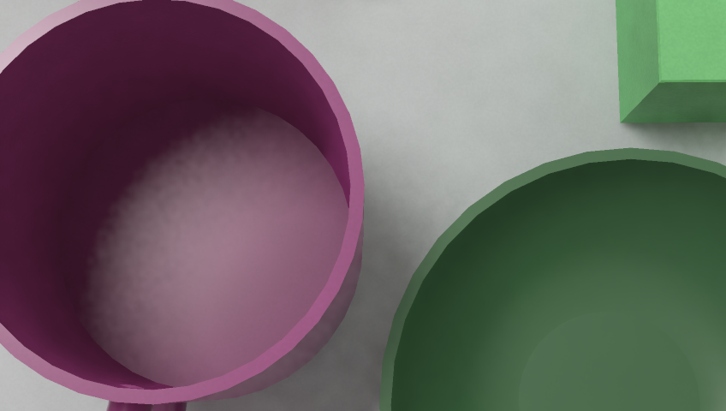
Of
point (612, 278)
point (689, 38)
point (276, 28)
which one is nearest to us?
point (276, 28)

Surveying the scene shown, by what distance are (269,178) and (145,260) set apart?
43 mm

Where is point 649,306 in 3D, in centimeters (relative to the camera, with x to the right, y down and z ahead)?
(8.2, 2.9, 36.0)

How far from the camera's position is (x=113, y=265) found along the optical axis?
36.2 cm

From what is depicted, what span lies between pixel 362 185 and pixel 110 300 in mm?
121

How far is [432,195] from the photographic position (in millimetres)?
369

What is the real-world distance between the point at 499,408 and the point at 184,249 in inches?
3.98

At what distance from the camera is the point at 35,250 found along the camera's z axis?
33.4 centimetres

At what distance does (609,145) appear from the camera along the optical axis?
372mm

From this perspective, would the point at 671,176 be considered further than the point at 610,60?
No

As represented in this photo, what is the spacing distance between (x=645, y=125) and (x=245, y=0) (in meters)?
0.125

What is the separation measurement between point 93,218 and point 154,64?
6.0 centimetres

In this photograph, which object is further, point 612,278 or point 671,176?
point 612,278

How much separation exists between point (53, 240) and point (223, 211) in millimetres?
49

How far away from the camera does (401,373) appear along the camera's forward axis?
329 millimetres

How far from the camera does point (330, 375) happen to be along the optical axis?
362 mm

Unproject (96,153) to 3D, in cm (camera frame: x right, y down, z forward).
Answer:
(-7.8, -1.5, 36.7)

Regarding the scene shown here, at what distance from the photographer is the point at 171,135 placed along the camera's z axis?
368 mm

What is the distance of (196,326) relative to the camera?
14.15 inches

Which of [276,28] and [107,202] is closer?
[276,28]

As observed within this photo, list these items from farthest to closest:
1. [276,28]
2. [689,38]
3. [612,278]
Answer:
[612,278] → [689,38] → [276,28]

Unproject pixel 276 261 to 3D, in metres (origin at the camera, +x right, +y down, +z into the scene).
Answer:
(-0.025, 0.016, 0.362)

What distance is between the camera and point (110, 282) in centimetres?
36.1
